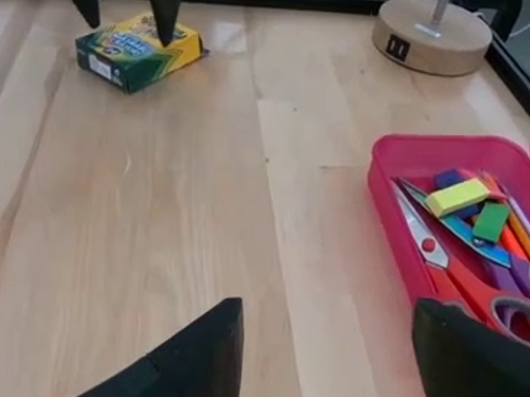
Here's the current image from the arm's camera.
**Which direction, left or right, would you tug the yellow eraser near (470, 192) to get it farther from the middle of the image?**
Right.

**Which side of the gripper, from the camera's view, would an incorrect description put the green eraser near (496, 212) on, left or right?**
Left.

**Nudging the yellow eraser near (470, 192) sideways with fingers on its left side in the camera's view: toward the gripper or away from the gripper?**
Away from the gripper.

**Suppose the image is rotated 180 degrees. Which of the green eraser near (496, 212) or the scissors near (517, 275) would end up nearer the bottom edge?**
The green eraser.

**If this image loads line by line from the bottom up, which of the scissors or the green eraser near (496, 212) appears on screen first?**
The scissors.

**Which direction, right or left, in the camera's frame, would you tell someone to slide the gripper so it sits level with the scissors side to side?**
Right.

